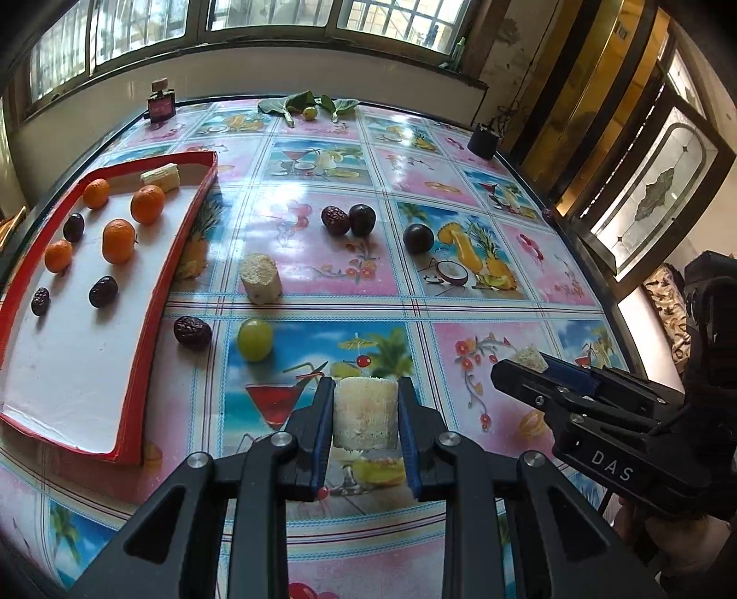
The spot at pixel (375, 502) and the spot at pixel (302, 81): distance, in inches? From the spot at pixel (375, 502) to the spot at pixel (302, 81) it is 52.6 in.
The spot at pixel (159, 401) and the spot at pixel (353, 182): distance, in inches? From the spot at pixel (159, 401) to the spot at pixel (353, 182) it is 10.9 in.
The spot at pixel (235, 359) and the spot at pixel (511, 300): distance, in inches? From the spot at pixel (235, 359) to the spot at pixel (511, 300) it is 9.5 in.
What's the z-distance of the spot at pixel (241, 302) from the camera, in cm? Along the camera's viewing axis, the spot at pixel (241, 302) is 18.4 cm out.
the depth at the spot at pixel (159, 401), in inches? The range from the camera to the spot at pixel (159, 401) is 5.2 in.
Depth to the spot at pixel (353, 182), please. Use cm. The spot at pixel (353, 182) has a depth from the camera of 29.3 cm.
